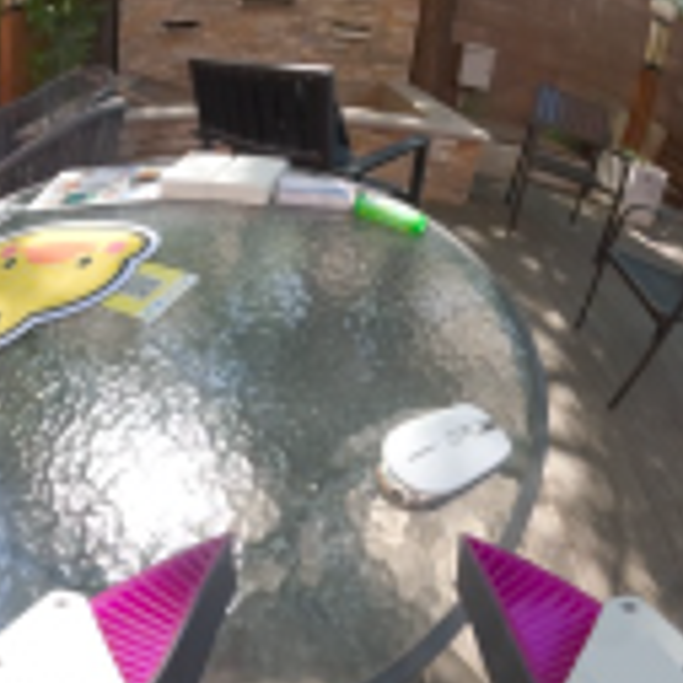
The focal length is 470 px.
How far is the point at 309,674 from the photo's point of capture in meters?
0.184

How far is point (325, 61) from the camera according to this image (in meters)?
3.625

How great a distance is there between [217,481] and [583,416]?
145.4 cm

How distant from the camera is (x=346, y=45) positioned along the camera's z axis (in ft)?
11.625

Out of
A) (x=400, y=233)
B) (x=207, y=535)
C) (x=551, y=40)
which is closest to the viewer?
(x=207, y=535)

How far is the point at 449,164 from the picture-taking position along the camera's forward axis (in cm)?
249.3

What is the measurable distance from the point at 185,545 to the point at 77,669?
17.6 cm

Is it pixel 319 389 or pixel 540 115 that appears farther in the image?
pixel 540 115

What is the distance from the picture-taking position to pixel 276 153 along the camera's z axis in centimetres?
112.4

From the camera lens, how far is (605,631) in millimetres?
81

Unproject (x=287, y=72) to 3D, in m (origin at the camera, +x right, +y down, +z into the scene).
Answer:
(-0.121, -0.609, 0.933)

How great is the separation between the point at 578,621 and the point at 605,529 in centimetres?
126.6

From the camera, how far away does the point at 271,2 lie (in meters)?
3.201

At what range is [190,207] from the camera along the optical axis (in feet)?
1.845

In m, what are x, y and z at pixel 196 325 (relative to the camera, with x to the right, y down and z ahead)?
(-0.122, -0.015, 0.384)

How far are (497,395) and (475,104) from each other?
4.699 meters

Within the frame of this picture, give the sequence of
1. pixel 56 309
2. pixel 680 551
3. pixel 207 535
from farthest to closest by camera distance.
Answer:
pixel 680 551 > pixel 56 309 > pixel 207 535

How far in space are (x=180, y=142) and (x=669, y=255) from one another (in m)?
3.306

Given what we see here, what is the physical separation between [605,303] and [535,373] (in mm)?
1984

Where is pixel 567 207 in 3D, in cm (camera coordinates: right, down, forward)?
(162.7, -99.6, 303.9)

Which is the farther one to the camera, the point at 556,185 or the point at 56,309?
the point at 556,185

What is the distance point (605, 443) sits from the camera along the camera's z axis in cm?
132.5
